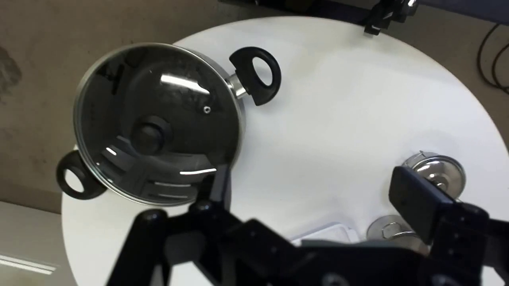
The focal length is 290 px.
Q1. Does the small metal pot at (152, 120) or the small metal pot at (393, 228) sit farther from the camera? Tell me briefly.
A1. The small metal pot at (393, 228).

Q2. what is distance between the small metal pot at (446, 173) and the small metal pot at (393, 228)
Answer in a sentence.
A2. My estimate is 136 millimetres.

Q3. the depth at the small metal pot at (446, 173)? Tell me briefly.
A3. 489 millimetres, roughly.

